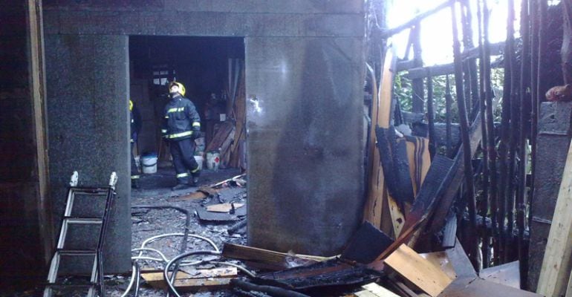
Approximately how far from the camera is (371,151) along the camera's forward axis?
5.46 m

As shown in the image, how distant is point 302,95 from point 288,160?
0.72m

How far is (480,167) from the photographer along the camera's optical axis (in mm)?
4520

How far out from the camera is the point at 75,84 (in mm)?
4629

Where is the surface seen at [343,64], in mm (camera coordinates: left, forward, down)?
(-624, 4980, -913)

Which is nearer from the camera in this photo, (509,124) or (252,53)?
(509,124)

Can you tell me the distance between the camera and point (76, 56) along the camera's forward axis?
461cm

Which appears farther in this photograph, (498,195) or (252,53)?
(252,53)

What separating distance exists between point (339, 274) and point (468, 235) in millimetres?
1356

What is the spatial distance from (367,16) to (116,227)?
3.91 metres

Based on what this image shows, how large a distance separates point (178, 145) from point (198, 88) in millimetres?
4257

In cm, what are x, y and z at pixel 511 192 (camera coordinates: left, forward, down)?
(-193, 395, 38)

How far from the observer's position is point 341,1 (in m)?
4.92

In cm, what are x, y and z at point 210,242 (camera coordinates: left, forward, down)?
(92, 563, 115)

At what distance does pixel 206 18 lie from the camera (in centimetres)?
477

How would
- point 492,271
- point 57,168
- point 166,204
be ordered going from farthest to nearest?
point 166,204
point 57,168
point 492,271

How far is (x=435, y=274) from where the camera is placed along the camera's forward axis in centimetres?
419

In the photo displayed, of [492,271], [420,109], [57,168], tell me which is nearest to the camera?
[492,271]

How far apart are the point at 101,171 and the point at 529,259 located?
400cm

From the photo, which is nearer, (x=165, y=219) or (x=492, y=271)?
(x=492, y=271)

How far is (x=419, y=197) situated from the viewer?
474 cm

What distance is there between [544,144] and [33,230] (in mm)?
4523

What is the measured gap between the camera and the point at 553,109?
3281 mm
